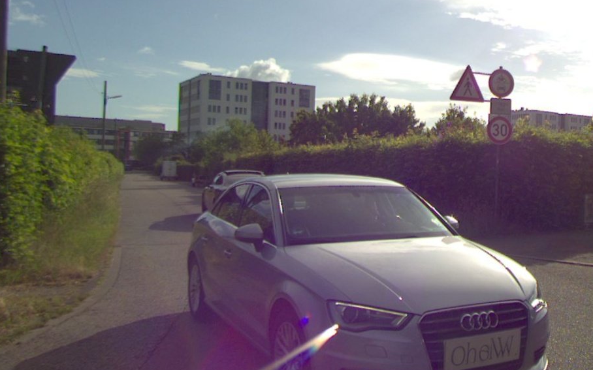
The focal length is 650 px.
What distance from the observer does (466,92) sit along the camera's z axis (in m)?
13.2

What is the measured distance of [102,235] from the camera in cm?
1260

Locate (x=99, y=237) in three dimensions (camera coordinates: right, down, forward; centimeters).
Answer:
(-333, 87, 1212)

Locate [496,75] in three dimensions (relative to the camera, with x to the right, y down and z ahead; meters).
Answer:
(4.24, -2.24, 13.21)

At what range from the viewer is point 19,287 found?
26.7ft

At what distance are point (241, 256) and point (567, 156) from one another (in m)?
11.0

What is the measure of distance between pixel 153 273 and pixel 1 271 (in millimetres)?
1754

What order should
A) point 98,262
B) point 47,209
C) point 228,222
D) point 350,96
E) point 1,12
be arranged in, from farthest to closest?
point 350,96 → point 1,12 → point 47,209 → point 98,262 → point 228,222

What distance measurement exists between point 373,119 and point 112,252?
19.5m

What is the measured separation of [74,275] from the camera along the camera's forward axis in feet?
29.5

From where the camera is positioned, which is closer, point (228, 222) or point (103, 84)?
point (228, 222)

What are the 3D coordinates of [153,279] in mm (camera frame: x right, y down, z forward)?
(-1782, 1168, 8890)

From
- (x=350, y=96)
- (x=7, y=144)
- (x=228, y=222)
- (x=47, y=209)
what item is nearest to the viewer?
(x=228, y=222)

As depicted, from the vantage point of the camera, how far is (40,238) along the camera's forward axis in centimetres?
1027

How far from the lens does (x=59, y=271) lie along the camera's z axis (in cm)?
888

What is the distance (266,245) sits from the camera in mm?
4656

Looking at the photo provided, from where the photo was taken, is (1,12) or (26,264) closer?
(26,264)

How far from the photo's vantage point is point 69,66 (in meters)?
10.2

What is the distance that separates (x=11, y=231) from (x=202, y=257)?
3533mm

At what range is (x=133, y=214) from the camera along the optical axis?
2175 cm

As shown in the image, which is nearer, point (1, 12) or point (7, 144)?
point (7, 144)

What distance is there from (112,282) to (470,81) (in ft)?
26.5

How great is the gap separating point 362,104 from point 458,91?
654 inches
